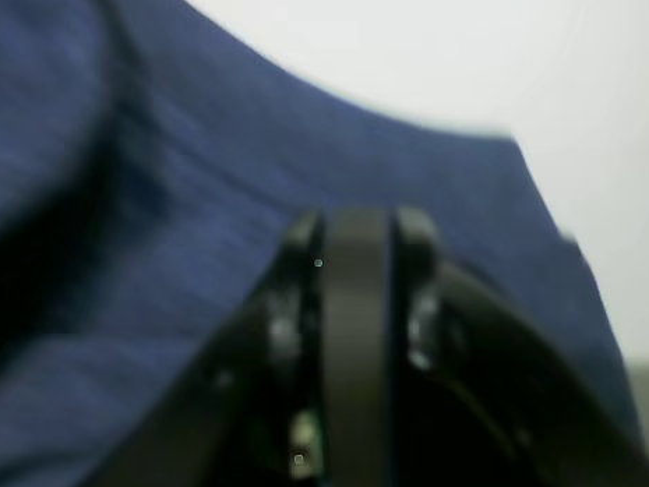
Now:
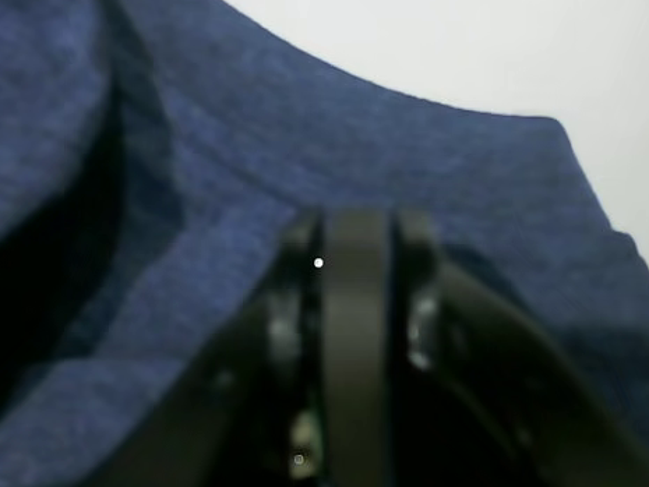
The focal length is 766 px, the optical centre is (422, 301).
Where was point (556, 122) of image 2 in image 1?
[512, 141]
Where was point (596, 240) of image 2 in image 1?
[545, 246]
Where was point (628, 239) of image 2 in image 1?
[574, 246]
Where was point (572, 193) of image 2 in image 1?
[526, 205]
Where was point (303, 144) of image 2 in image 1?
[283, 154]
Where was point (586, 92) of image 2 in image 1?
[540, 116]
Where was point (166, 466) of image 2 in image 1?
on the gripper
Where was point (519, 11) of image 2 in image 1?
[482, 43]
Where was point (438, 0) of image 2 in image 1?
[410, 31]
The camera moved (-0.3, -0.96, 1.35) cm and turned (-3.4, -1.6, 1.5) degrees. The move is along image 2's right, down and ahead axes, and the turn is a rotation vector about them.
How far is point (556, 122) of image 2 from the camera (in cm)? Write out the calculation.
Match in image 1: (512, 141)
Lens distortion: small
Corrected for the turn = (512, 141) rotated by (3.4, 1.6, -1.5) degrees = (530, 90)
Parallax in y = 90 − 122 = -32 px
Pixels from centre = 90 − 301 = -211 px
Depth = (focal length × move down − pixels from centre × move ahead) ÷ parallax = (766 × (-0.96) − (-211) × 1.35) ÷ (-32) = (-735.36 − (-284.85)) ÷ (-32) = -450.51 ÷ (-32) = 14.1 cm
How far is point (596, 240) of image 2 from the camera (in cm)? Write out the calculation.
Match in image 1: (545, 246)
Lens distortion: small
Corrected for the turn = (545, 246) rotated by (3.4, 1.6, -1.5) degrees = (566, 196)
Parallax in y = 196 − 240 = -44 px
Pixels from centre = 196 − 301 = -105 px
Depth = (focal length × move down − pixels from centre × move ahead) ÷ parallax = (766 × (-0.96) − (-105) × 1.35) ÷ (-44) = (-735.36 − (-141.75)) ÷ (-44) = -593.61 ÷ (-44) = 13.5 cm
